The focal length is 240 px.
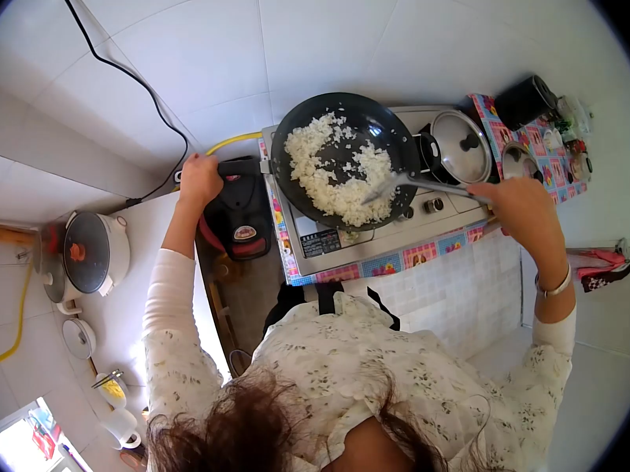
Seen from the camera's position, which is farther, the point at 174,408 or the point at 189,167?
the point at 189,167

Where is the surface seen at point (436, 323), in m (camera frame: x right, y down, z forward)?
(0.820, 0.576, 1.406)

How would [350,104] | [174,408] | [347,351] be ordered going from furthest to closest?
1. [350,104]
2. [347,351]
3. [174,408]

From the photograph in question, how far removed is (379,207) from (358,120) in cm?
22.5

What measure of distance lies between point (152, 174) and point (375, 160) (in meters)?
0.678

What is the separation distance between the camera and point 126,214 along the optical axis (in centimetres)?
58.7

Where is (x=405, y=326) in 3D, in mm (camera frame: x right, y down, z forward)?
(587, 574, 1403)

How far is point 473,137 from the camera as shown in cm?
54.6

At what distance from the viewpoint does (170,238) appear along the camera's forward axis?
0.344 meters

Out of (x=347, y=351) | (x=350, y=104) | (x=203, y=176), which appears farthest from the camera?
(x=350, y=104)

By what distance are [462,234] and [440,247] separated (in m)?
0.119

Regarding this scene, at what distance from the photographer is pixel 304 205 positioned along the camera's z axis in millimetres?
530

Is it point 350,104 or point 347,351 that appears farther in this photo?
point 350,104

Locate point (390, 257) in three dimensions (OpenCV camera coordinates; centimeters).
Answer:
(24.8, 7.1, 76.8)

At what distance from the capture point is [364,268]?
75.3cm

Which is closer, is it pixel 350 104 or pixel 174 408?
pixel 174 408

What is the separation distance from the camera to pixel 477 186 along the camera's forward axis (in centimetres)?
26.6

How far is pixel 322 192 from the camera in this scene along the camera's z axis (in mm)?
534

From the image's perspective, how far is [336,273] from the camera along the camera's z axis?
29.22 inches

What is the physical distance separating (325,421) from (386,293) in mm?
1327

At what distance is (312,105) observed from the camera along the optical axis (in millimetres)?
505

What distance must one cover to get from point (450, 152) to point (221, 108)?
2.477ft

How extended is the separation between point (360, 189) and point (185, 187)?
368mm
